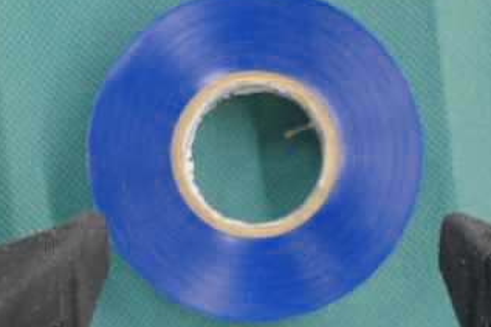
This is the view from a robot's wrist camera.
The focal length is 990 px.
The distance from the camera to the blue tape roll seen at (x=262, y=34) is 21.9 cm.
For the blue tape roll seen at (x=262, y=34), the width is 7.4 cm.
